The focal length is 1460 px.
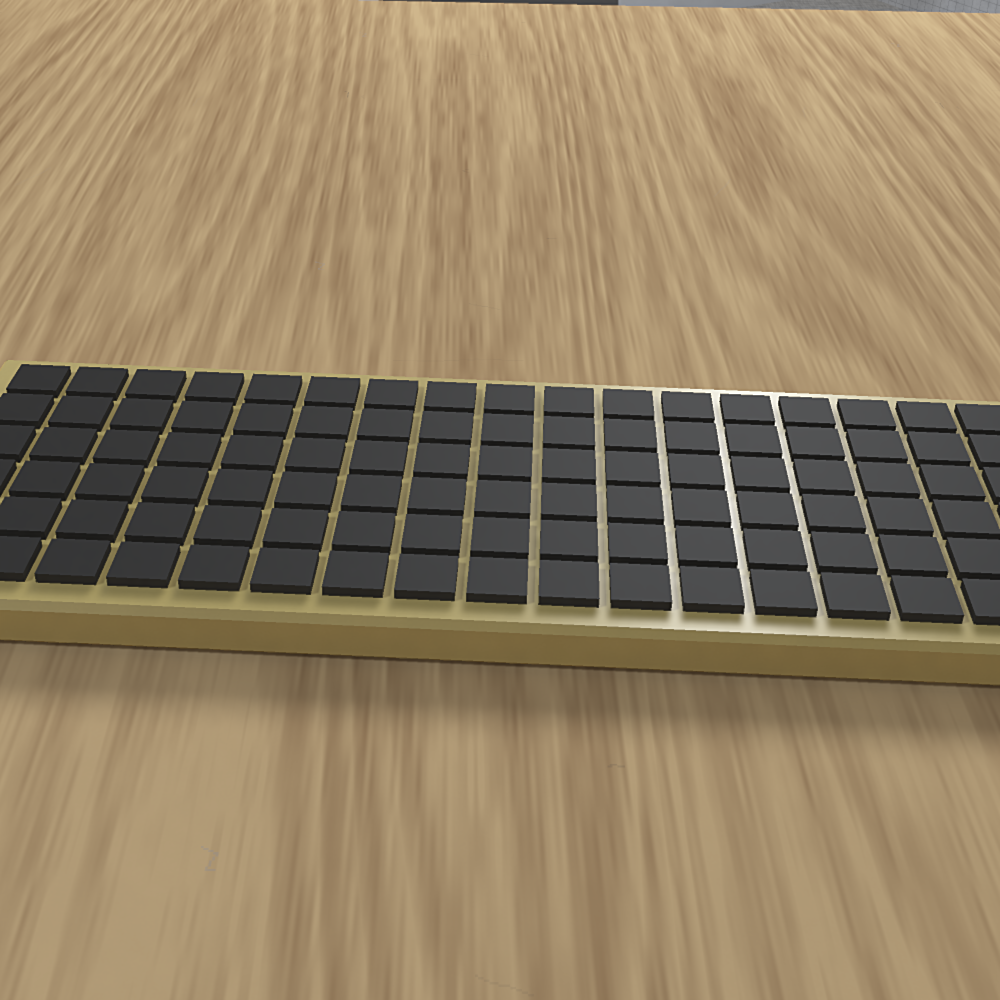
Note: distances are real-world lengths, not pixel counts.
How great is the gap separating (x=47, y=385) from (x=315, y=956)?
233 mm

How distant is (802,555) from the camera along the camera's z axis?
400mm

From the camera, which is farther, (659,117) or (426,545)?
(659,117)

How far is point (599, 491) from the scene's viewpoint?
42.9cm

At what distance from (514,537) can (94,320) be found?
219 millimetres

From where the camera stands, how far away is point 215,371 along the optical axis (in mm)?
482

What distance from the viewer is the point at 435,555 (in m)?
0.396

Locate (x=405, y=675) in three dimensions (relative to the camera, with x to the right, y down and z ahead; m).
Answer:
(-0.025, 0.046, 0.380)

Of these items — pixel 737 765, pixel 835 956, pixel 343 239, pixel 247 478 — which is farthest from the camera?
pixel 343 239

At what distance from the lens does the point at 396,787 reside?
34.7cm

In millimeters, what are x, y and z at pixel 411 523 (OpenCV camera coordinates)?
(-25, 7, 408)

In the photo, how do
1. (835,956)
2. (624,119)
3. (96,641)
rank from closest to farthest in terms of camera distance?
(835,956), (96,641), (624,119)

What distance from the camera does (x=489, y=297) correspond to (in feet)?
1.851

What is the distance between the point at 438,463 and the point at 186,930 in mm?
167

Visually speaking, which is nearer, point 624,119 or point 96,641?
point 96,641

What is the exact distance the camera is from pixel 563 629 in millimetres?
377

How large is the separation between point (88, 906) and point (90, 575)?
3.88 inches

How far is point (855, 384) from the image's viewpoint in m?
0.515

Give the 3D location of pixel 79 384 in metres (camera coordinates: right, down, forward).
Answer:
(-0.135, -0.037, 0.467)

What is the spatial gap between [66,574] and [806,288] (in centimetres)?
32.2

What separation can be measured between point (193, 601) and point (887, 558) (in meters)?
0.188

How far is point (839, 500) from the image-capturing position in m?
0.423
